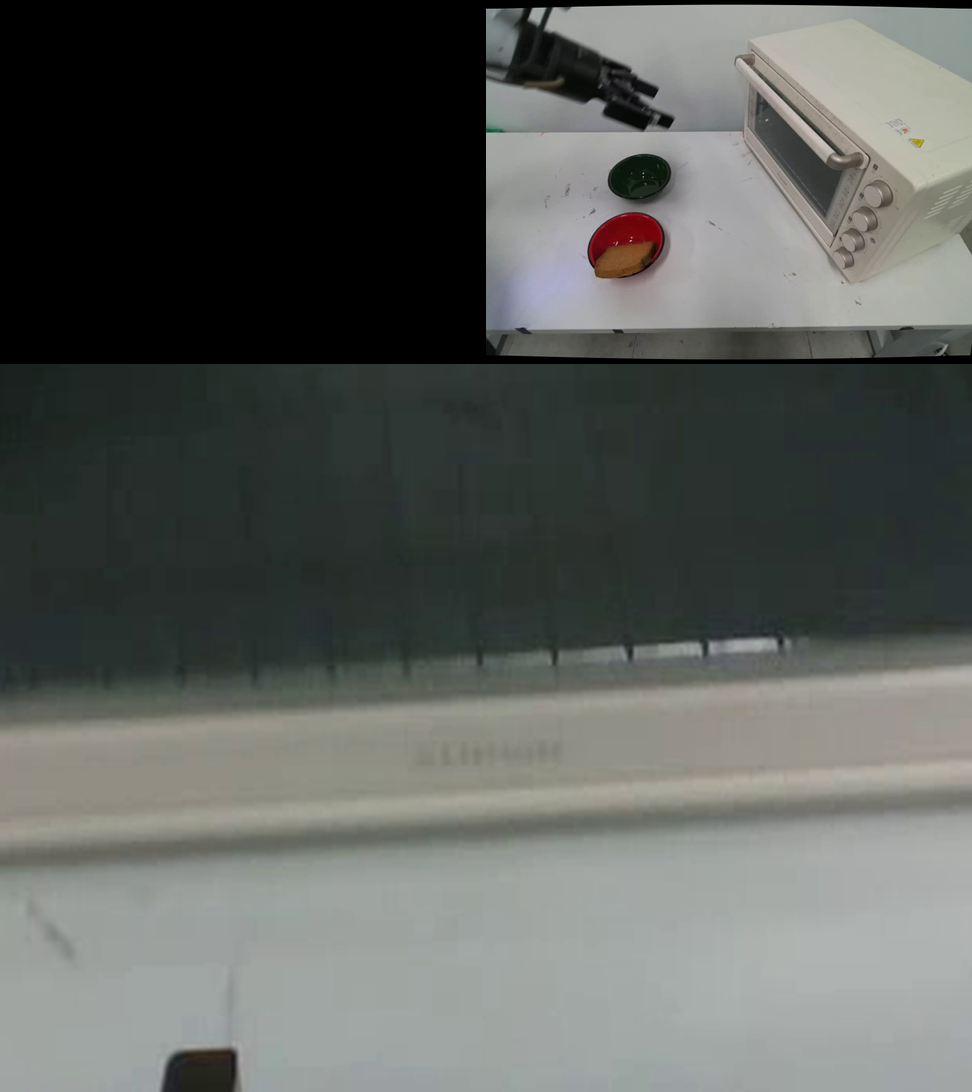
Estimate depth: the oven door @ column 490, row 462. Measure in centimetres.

65.1 cm.

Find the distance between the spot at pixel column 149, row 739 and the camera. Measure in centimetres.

57.0 cm.

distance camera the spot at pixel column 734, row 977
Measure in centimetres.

59.7 cm.

